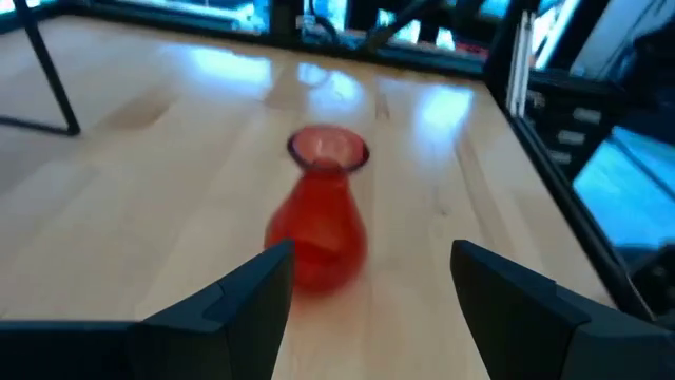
the spot at pixel (650, 264) distance to camera = 23.8 cm
Euclidean distance the spot at pixel (383, 216) to the spot at pixel (170, 24) = 51.6 cm
the spot at pixel (273, 279) camera range = 8.1 cm
the spot at pixel (580, 39)-the spot at pixel (39, 92) closer to camera = the spot at pixel (39, 92)
closer to viewer the spot at pixel (383, 216) vs the spot at pixel (170, 24) = the spot at pixel (383, 216)
the spot at pixel (508, 135) distance from lens = 44.0 cm
3D distance between the spot at pixel (508, 135) and the spot at pixel (39, 92) = 55.3 cm
